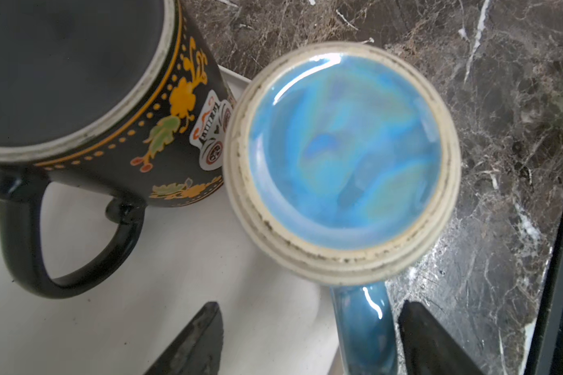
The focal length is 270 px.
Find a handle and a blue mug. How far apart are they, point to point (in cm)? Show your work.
Handle: at (360, 304), depth ≈ 9.3 cm
Blue mug: at (342, 158), depth ≈ 9.2 cm
Gap across the image ≈ 4.7 cm
Depth gap = 9.3 − 9.2 = 0.1 cm
Straight-line distance = √(gap across the image² + depth gap²) = √(4.7² + 0.1²) = 4.7 cm
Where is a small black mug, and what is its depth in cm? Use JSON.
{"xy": [79, 89], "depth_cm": 9.9}
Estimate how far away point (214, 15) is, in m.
0.24
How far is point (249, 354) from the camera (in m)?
0.17
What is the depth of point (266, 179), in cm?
8.8
